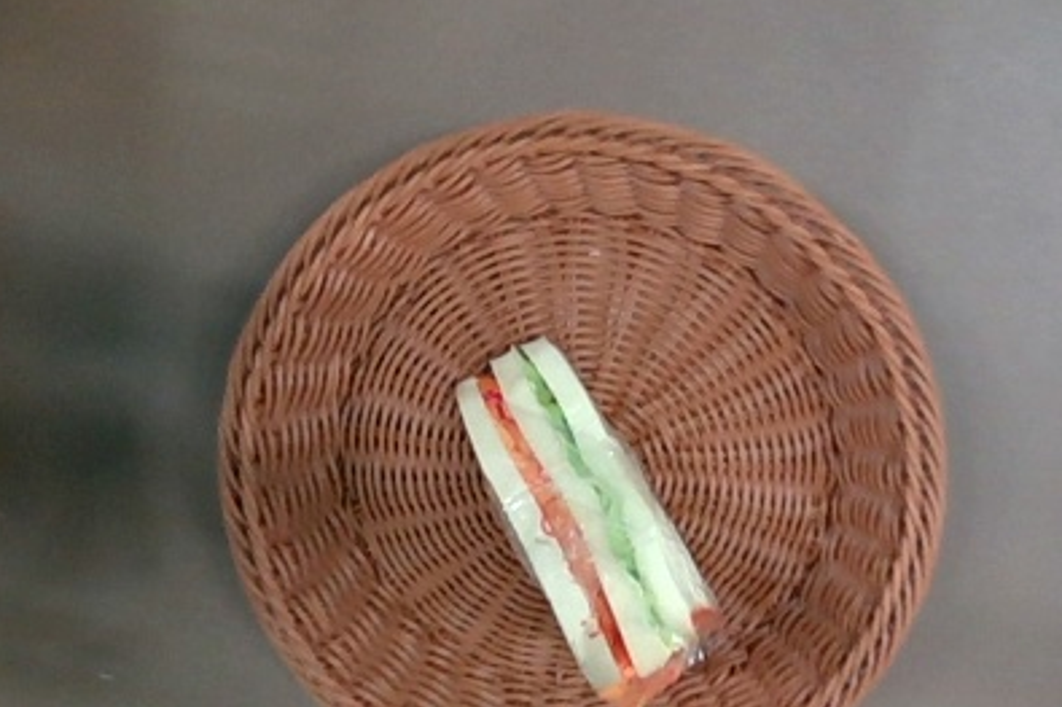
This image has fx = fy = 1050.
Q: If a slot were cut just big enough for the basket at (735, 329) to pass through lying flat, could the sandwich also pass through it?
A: Yes
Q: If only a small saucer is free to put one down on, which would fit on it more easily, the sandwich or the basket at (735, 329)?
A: The sandwich
